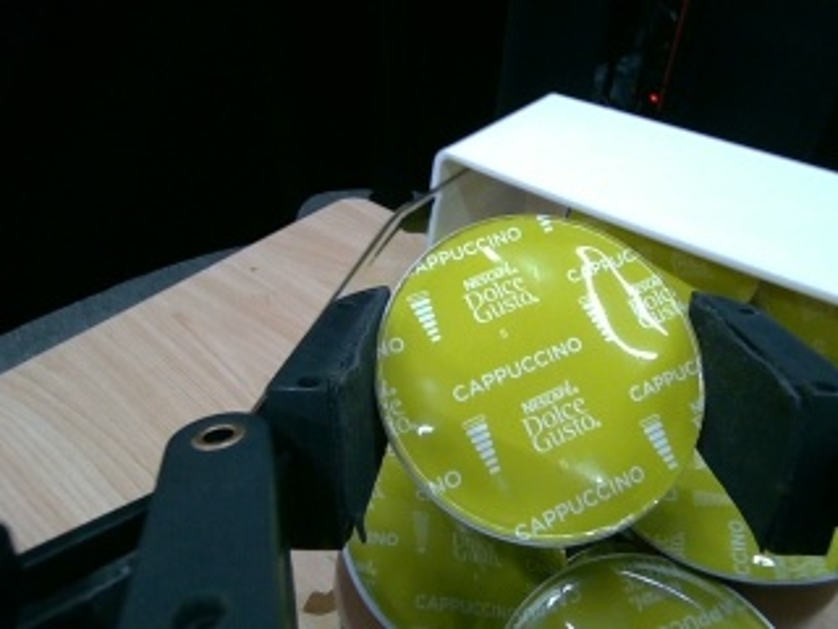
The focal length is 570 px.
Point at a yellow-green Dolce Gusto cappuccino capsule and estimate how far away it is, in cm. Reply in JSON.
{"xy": [540, 397], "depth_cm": 7.7}
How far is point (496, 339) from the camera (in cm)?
7.8
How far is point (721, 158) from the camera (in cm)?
17.0
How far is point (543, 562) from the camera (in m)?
0.121
